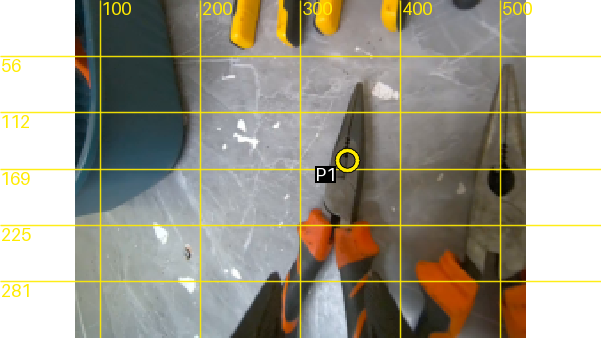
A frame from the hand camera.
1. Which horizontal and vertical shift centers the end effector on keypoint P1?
right 1.4 centimeters; up 2.5 centimeters
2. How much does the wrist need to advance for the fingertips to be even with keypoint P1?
4.8 centimeters
